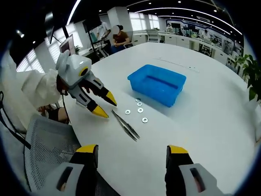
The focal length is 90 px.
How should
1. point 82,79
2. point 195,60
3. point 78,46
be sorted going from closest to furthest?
point 82,79, point 195,60, point 78,46

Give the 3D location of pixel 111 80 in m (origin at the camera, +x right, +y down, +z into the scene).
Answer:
(-0.094, -0.106, 0.385)

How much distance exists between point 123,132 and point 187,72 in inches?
15.55

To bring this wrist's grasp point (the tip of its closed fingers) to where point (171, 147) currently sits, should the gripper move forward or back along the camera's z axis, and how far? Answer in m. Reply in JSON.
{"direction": "back", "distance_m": 0.036}

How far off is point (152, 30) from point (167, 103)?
8.271 feet

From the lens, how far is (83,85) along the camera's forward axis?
22.7 centimetres

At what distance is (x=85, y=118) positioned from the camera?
0.866ft

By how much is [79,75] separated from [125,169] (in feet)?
0.769

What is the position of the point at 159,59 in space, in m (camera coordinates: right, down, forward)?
(0.172, -0.269, 0.466)

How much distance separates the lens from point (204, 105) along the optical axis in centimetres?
21.3

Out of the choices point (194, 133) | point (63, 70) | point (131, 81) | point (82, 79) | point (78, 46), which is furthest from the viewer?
point (78, 46)

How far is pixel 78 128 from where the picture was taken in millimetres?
239

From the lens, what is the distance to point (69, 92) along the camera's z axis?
0.588ft

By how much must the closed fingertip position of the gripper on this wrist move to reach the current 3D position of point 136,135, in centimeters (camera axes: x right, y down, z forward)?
(0.7, 1.8, 7.7)

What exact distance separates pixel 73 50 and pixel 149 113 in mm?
770

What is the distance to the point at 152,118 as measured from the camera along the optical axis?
0.226 meters

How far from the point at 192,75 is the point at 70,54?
90.5 centimetres

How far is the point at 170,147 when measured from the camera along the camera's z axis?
0.303 feet

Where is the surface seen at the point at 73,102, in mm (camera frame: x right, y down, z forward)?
(-268, -3, 336)

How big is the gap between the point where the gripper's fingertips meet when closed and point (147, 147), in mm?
74

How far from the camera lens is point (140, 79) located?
32.6cm

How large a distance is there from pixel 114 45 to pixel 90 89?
2.001m

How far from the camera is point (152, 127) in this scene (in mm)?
209

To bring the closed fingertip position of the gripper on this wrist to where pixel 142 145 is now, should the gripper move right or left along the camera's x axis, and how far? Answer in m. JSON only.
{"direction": "right", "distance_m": 0.022}

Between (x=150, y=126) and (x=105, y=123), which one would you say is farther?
(x=105, y=123)

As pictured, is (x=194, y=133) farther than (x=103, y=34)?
No

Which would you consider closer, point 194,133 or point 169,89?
point 194,133
